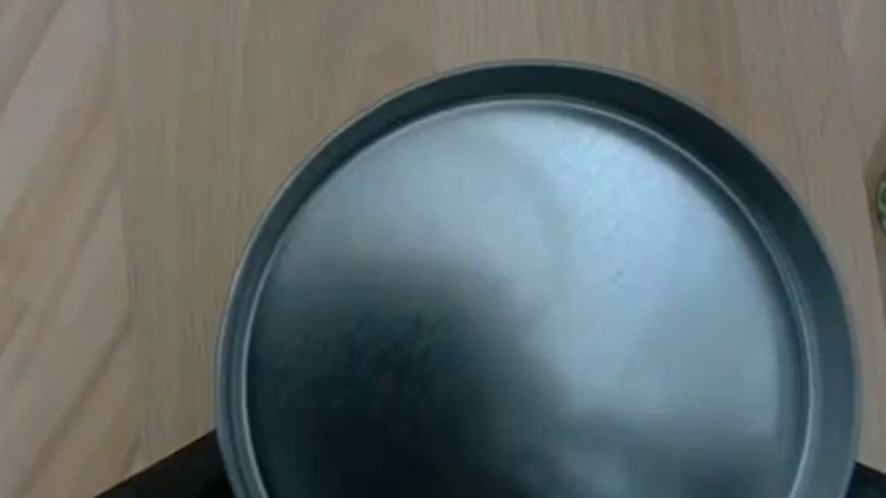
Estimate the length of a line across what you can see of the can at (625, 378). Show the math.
Real span: about 7.2 cm
Endpoints: (219, 378), (855, 378)
Span in pixels = 855 - 219 = 636 px
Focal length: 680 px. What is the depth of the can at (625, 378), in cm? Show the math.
Distance from the camera = focal length * real span / span in pixels = 680 * 7.2 / 636 = 7.7 cm
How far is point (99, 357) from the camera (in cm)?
29.2
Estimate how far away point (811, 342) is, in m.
0.07
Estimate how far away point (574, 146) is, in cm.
8.4
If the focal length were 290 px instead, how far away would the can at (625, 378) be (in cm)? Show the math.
Distance from the camera = focal length * real span / span in pixels = 290 * 7.2 / 636 = 3.3 cm
